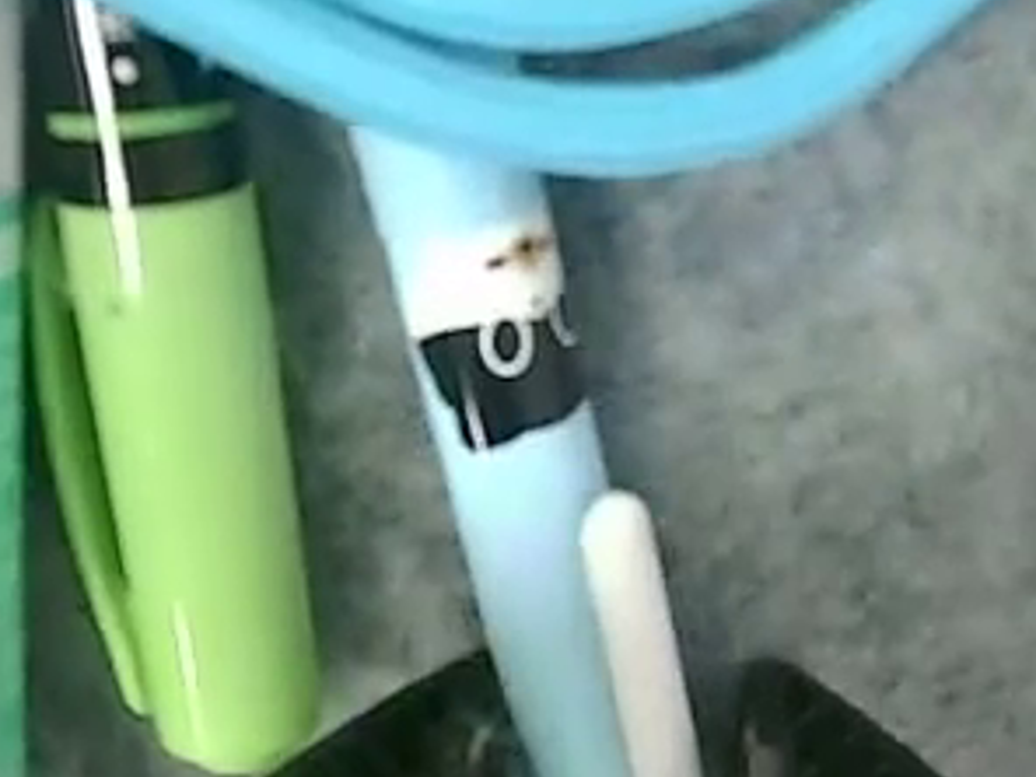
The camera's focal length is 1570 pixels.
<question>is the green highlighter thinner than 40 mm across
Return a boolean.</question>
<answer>true</answer>
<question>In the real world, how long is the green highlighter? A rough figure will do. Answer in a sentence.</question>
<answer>A ruler laid along the green highlighter would read about 50 mm.</answer>
